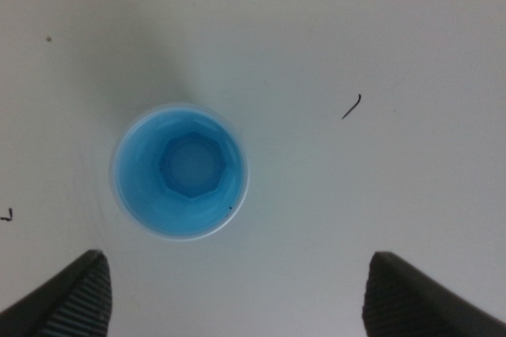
In the photo, the cup is found to the left of the gripper.
To be level with the cup, the gripper must still advance 7.1 in.
